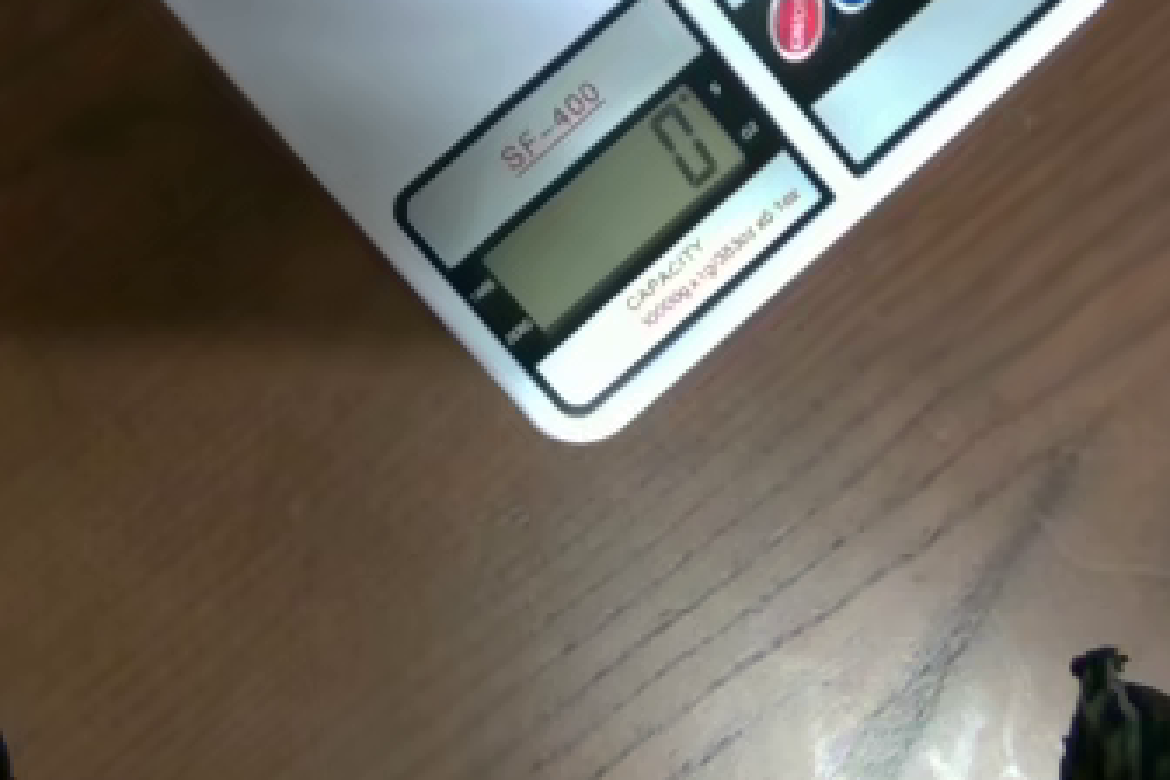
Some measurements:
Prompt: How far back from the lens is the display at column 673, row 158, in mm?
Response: The distance between the lens and the display at column 673, row 158 is 217 mm.

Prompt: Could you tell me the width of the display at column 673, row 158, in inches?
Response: The real width of the display at column 673, row 158 is roughly 0.8 in.

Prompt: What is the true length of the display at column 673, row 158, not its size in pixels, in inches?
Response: In real life, the display at column 673, row 158 is about 2.0 in long.

